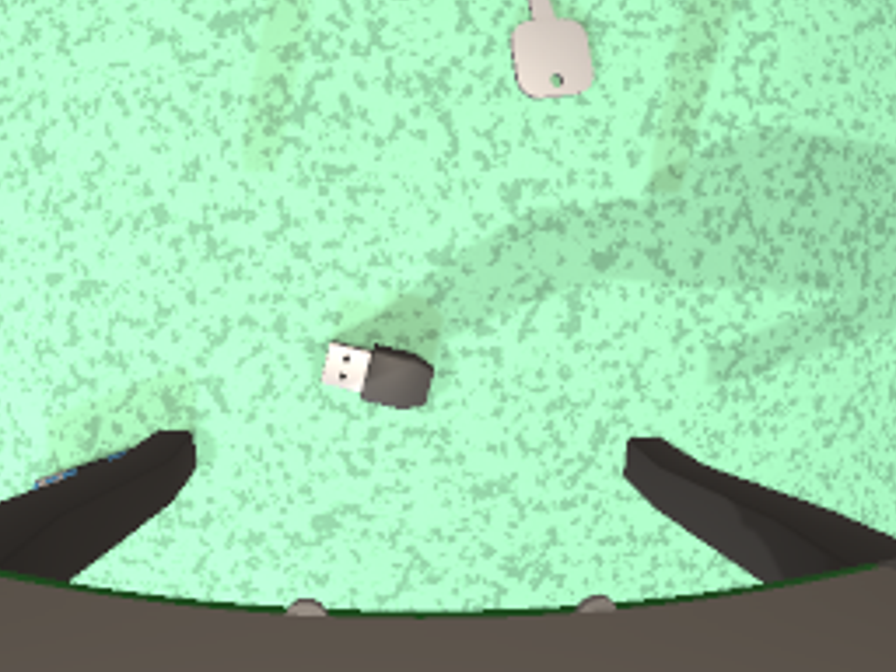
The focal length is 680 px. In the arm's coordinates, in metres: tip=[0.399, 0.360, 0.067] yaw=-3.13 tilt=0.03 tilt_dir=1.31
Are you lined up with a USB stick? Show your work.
USB stick: pixel (379, 372)
Going straight down, the gripper lands at: (408, 411)
Gap right in the image: about -0.008 m
Gap up in the image: about 0.014 m
Image right, in the arm's axes = (cos(yaw), sin(yaw)) = (cos(-3.13), sin(-3.13)) = (-1.000, -0.012)
Image up, in the arm's axes = (-sin(yaw), cos(yaw)) = (0.012, -1.000)
Move = gap right * image right + gap up * image up = -0.008 * (-1.000, -0.012) + 0.014 * (0.012, -1.000) = (0.008, -0.014) m
Goal = tip + move = (0.399, 0.360) + (0.008, -0.014) = (0.407, 0.346) m
Distance to move = sqrt(0.008^2 + (-0.014)^2) = 0.016 m
Lined up (within 0.02 m)? 0.016 < 0.02, so yes
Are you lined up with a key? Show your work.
Key: pixel (547, 40)
Going straight down, the gripper lands at: (408, 411)
Gap right in the image: about 0.036 m
Gap up in the image: about 0.109 m
Image right, in the arm's axes = (cos(yaw), sin(yaw)) = (cos(-3.13), sin(-3.13)) = (-1.000, -0.012)
Image up, in the arm's axes = (-sin(yaw), cos(yaw)) = (0.012, -1.000)
Move = gap right * image right + gap up * image up = 0.036 * (-1.000, -0.012) + 0.109 * (0.012, -1.000) = (-0.035, -0.109) m
Goal = tip + move = (0.399, 0.360) + (-0.035, -0.109) = (0.364, 0.251) m
Distance to move = sqrt((-0.035)^2 + (-0.109)^2) = 0.114 m
Lined up (within 0.02 m)? 0.114 >= 0.02, so no
